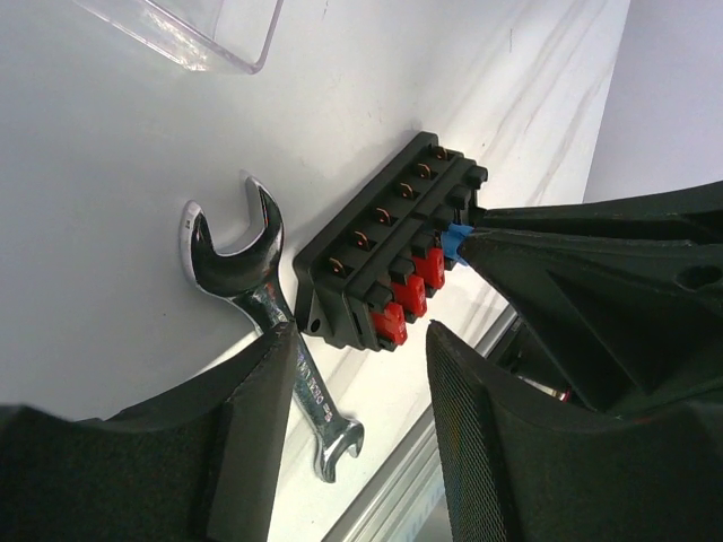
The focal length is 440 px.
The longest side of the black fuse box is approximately 10cm.
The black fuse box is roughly 5cm across.
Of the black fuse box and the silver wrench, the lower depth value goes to the silver wrench.
